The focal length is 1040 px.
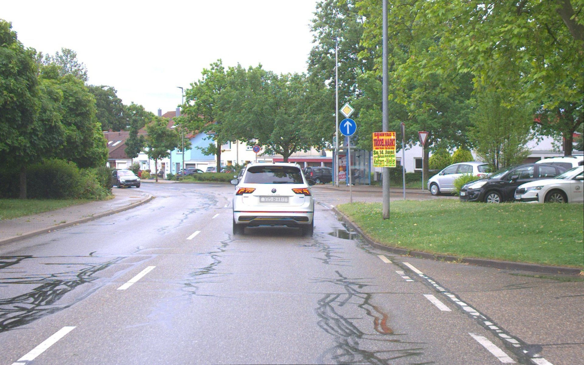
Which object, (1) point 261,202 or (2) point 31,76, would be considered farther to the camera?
(2) point 31,76

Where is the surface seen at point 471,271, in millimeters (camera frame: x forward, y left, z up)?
(15788, -2751, -1399)

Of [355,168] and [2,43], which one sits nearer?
[2,43]

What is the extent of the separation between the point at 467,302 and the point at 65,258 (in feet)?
26.3

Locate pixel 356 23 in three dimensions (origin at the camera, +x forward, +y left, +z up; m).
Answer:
(62.11, -3.92, 9.21)

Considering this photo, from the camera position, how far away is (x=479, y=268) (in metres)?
16.6

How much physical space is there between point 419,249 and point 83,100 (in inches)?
946

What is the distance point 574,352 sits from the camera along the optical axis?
356 inches

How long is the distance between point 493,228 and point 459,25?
8.74 meters

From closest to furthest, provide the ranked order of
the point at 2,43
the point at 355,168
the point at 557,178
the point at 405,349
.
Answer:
the point at 405,349, the point at 2,43, the point at 557,178, the point at 355,168

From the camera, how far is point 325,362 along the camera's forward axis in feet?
27.4

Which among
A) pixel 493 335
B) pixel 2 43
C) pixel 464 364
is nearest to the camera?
pixel 464 364

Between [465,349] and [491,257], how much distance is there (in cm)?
799

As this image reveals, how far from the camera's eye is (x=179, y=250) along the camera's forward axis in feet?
63.2

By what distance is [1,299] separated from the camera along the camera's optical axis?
12596mm

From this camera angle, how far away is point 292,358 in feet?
28.3

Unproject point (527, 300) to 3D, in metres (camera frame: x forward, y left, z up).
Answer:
(12.50, -2.85, -1.45)

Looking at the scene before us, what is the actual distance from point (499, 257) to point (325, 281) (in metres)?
3.74

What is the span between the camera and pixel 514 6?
26438 millimetres

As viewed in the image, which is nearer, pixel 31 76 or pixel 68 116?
pixel 31 76

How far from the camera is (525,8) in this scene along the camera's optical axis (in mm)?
23369

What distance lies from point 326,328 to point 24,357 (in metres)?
2.94

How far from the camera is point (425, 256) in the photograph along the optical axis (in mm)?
18031
